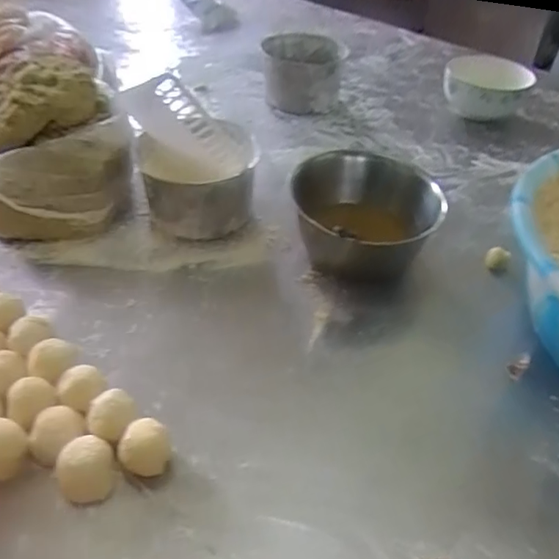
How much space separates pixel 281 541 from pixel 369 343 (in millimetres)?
229

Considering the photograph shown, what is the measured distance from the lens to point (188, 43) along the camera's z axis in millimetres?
1175

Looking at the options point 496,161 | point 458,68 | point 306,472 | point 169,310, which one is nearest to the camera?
point 306,472

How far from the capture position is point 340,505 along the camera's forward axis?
44.0 centimetres

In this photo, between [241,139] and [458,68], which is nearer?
[241,139]

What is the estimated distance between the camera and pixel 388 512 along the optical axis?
437mm

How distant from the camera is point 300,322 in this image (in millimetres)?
574

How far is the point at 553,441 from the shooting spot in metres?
0.493

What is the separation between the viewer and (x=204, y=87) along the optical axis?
982 millimetres

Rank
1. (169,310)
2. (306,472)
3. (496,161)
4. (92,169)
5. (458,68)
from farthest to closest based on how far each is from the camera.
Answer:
1. (458,68)
2. (496,161)
3. (92,169)
4. (169,310)
5. (306,472)

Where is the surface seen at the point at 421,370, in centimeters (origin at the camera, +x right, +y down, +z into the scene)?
(14.4, 9.2, 55.1)

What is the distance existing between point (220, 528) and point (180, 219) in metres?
0.360

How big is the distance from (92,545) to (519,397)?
40.0 cm

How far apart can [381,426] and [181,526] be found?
194 millimetres

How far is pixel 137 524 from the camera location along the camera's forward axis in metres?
0.417

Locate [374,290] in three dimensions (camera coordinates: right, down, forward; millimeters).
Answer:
(109, 13, 624)

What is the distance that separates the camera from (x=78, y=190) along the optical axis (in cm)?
63.0

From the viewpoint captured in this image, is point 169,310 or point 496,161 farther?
point 496,161

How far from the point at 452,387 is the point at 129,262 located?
37.6 centimetres

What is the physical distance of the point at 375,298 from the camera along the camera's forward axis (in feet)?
2.021

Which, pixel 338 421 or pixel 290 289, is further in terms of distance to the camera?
pixel 290 289

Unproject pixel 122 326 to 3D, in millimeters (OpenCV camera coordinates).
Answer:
(-162, 48, 563)

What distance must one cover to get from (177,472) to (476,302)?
38.1 centimetres
